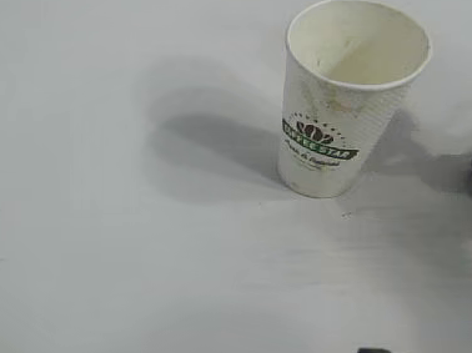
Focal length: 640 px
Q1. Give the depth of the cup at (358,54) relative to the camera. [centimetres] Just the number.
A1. 42.1

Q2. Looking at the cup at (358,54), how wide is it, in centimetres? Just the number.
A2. 7.4

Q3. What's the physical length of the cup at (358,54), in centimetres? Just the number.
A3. 12.6

